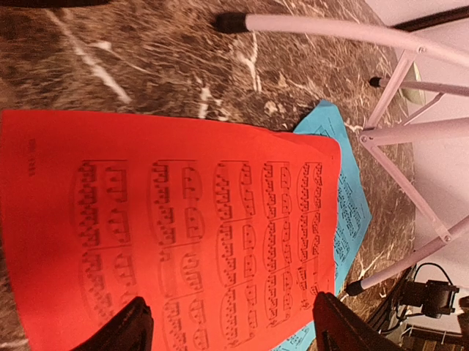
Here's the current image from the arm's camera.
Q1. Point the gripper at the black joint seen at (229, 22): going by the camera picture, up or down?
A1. up

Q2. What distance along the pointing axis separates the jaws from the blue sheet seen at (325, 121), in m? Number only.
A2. 0.191

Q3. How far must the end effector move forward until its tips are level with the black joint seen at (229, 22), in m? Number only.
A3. 0.139

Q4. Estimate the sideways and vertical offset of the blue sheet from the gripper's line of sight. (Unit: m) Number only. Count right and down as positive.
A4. [0.099, -0.039]

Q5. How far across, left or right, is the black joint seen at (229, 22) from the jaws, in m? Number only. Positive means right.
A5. -0.003

